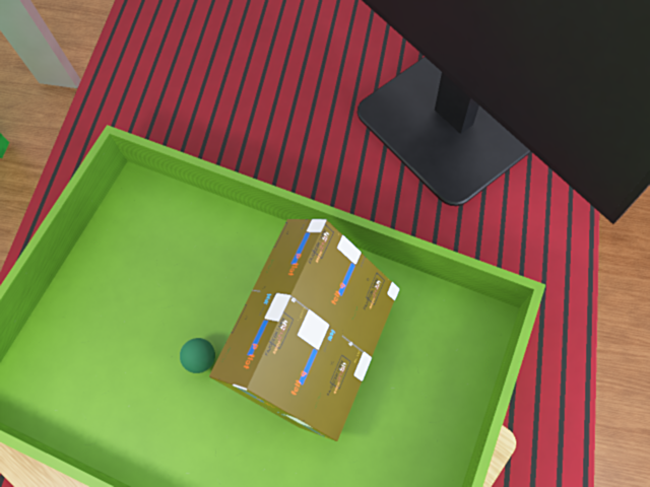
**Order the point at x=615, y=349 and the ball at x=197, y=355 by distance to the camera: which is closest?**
ball at x=197, y=355

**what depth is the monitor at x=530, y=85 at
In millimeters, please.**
678

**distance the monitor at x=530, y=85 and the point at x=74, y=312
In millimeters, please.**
625

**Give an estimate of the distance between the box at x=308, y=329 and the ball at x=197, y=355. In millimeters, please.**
162

